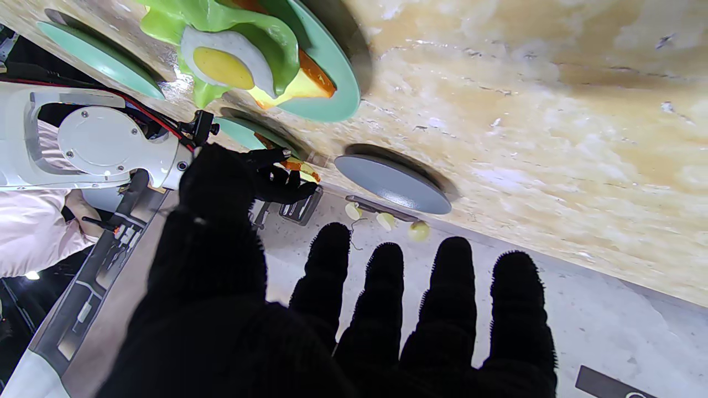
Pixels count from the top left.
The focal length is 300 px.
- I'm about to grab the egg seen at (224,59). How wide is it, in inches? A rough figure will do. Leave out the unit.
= 3
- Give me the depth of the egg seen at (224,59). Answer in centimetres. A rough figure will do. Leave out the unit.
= 21
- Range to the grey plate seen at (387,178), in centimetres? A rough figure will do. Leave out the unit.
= 45
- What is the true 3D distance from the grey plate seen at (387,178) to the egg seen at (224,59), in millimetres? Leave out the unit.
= 289
